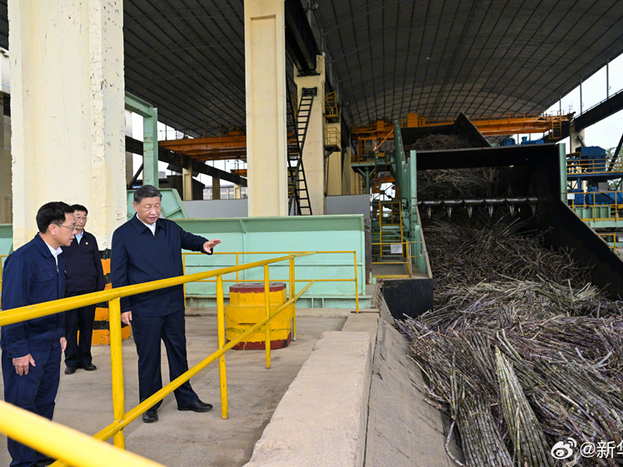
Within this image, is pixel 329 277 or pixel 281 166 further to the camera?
pixel 281 166

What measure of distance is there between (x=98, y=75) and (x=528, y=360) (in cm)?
576

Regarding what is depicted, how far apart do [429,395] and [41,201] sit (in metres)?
5.06

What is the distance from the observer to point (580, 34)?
23223mm

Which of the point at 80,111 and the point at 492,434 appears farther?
the point at 80,111

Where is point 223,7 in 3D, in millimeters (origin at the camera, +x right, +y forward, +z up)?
(-3370, 17293, 8629)

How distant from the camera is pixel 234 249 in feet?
27.6

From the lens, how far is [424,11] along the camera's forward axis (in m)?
21.3

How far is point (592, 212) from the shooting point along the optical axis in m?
18.1

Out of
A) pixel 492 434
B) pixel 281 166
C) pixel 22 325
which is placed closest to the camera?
pixel 22 325

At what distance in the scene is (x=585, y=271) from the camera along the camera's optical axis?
8618 millimetres

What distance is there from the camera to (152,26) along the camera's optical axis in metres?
18.2

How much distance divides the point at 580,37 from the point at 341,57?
39.4ft

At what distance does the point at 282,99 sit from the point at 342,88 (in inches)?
750

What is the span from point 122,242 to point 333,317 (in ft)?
15.3

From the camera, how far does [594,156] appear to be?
970 inches

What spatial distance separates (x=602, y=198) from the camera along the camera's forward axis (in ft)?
77.6

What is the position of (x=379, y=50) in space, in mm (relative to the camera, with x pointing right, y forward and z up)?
(3570, 24424, 9708)

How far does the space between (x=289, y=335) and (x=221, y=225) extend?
3274 millimetres

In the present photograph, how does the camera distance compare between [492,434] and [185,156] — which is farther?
[185,156]

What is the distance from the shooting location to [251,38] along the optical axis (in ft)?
33.0

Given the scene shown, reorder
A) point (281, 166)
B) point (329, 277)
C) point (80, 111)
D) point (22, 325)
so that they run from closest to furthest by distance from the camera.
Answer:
point (22, 325), point (80, 111), point (329, 277), point (281, 166)

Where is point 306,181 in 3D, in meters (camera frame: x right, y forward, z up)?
(-0.18, 16.23, 1.86)
